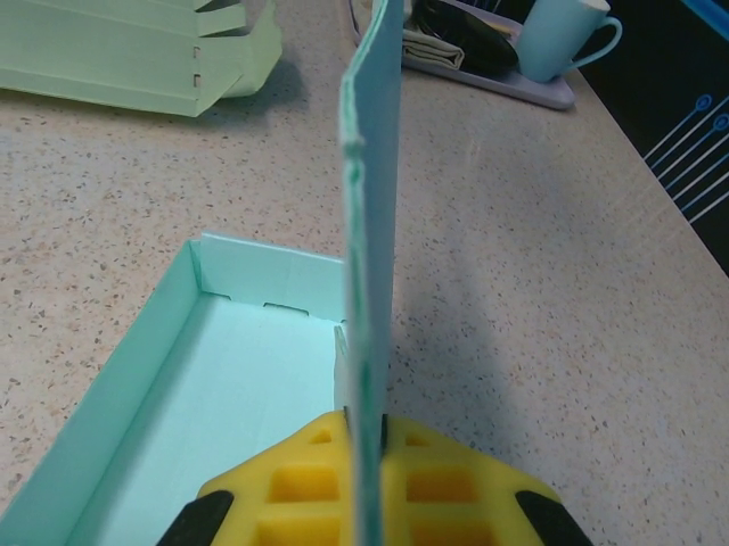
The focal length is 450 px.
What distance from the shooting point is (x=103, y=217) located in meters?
0.261

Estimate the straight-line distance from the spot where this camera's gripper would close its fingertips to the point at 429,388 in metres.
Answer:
0.179

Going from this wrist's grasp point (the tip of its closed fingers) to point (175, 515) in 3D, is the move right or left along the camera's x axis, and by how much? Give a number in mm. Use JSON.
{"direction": "left", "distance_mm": 79}

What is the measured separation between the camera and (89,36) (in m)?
0.349

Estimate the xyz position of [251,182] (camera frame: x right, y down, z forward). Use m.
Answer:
(-0.082, -0.068, 0.318)

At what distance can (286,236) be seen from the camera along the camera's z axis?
11.77 inches

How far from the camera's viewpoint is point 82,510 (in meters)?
0.169

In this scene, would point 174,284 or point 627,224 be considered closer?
point 174,284

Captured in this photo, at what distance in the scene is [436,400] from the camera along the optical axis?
26.2cm

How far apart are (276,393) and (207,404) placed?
0.109ft

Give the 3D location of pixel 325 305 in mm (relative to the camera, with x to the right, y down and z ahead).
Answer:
(-23, 16, 252)

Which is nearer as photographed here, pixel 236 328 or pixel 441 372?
pixel 236 328

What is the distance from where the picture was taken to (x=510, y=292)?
0.338 meters

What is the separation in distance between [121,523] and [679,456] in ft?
1.089

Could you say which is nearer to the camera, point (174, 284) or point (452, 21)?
point (174, 284)

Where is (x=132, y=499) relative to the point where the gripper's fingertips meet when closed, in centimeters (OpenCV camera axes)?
(-9.6, 5.5, 8.5)

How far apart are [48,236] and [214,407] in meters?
0.137

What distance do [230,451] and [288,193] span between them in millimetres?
185

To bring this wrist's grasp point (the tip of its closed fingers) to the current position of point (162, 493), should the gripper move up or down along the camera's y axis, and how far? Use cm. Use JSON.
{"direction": "down", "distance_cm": 5.5}

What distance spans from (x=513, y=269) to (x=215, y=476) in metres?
0.262

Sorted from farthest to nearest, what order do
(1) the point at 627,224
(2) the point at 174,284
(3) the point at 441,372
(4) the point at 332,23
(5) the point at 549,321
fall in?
(4) the point at 332,23, (1) the point at 627,224, (5) the point at 549,321, (3) the point at 441,372, (2) the point at 174,284

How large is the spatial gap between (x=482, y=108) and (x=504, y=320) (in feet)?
0.956

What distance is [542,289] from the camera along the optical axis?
1.155 feet

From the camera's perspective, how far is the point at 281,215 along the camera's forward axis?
0.308 metres

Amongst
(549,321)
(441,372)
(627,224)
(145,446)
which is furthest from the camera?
(627,224)

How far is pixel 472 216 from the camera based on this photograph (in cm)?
37.9

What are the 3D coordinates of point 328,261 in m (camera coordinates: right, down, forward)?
(-0.019, -0.008, 0.228)
